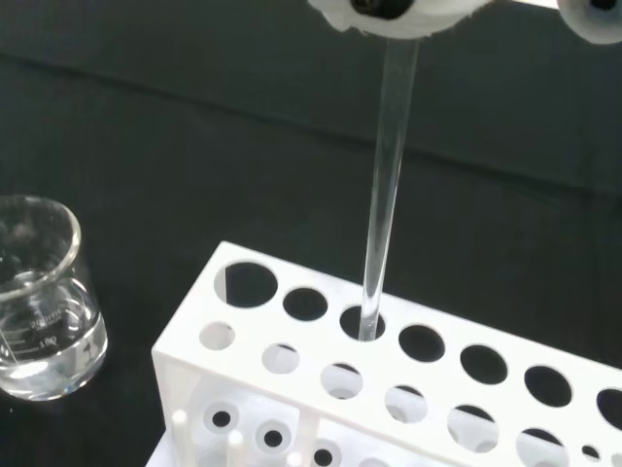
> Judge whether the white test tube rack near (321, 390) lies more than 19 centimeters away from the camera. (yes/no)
yes
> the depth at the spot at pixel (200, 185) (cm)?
around 46.2 centimeters
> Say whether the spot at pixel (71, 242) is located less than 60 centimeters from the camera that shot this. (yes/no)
yes
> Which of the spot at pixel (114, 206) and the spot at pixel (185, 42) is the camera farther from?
the spot at pixel (185, 42)
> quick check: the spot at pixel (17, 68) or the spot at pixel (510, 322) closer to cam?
the spot at pixel (510, 322)
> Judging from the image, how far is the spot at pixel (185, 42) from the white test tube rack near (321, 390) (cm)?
around 45.6 centimeters
